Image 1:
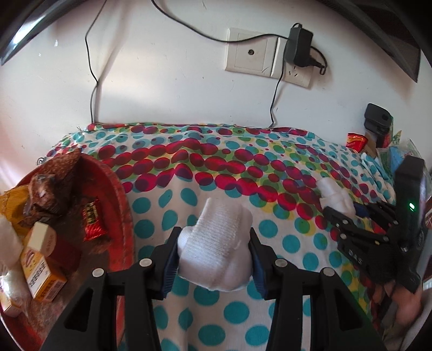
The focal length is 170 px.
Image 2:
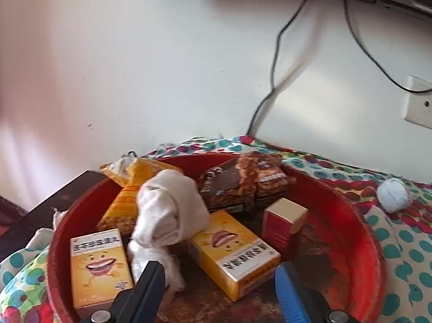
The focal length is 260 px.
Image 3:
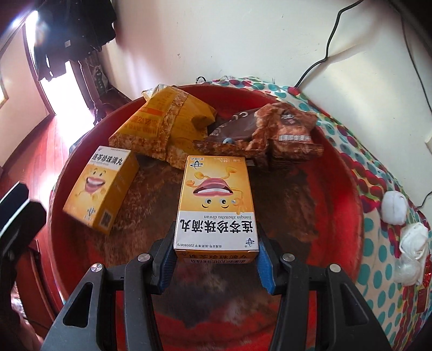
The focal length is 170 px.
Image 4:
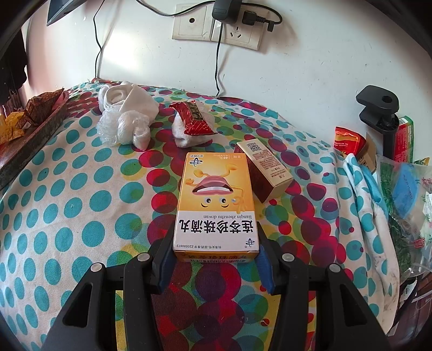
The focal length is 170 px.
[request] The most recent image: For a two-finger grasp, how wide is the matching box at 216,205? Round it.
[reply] 5 cm
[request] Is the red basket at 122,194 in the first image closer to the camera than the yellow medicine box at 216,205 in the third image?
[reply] no
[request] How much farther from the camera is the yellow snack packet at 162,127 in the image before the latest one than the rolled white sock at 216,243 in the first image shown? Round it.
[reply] 6 cm
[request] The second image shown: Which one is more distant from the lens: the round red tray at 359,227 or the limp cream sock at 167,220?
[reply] the round red tray
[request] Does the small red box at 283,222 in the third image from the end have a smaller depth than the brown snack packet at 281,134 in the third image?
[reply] no
